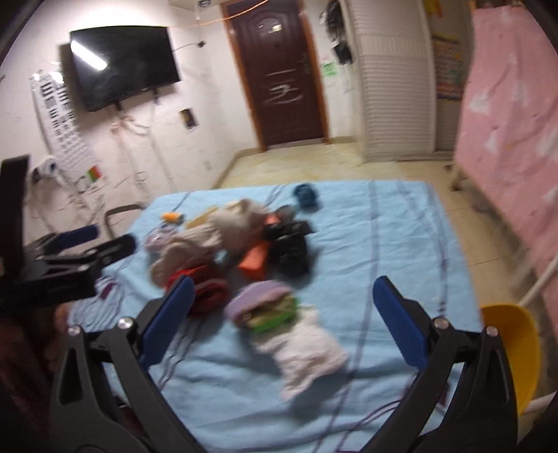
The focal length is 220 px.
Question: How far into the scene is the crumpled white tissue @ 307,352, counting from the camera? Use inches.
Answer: Around 5.2 inches.

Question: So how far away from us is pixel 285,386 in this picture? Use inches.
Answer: Pixel 285,386 sits about 4.6 inches away.

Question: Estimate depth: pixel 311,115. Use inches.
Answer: Around 90.3 inches.

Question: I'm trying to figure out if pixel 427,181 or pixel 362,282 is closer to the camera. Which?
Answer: The closer one is pixel 362,282.

